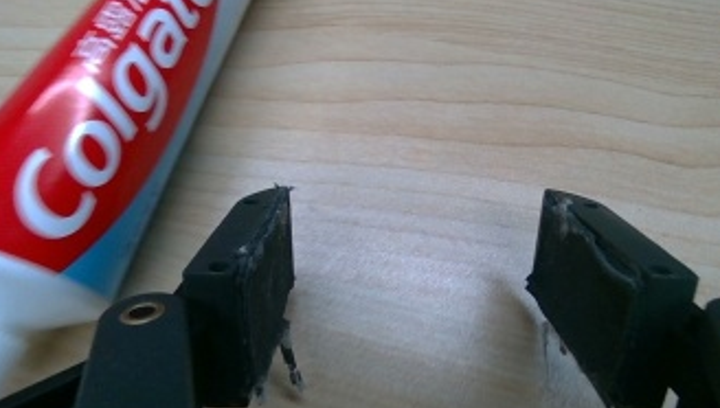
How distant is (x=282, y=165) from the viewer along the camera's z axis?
129 millimetres

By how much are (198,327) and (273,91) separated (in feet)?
0.29

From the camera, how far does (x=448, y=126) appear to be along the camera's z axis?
0.448 feet

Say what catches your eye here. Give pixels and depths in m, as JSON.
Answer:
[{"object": "tube", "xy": [86, 130], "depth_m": 0.088}]

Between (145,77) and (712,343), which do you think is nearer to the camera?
(712,343)

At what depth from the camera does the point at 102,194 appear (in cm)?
8.9

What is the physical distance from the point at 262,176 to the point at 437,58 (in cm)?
6.7

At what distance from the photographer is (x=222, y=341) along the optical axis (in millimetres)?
70

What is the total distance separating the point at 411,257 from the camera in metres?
0.12

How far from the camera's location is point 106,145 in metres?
0.09

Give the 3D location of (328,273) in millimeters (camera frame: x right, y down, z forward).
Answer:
(-7, 17, 114)

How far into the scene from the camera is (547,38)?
0.16 metres

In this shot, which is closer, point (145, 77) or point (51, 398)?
point (51, 398)

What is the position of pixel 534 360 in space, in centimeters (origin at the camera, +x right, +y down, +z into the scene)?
(3.9, 3.5, 10.5)

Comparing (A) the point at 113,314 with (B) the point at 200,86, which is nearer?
(A) the point at 113,314

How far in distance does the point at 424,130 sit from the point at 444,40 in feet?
0.12

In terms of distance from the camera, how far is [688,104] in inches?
5.61

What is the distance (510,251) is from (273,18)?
0.10 m
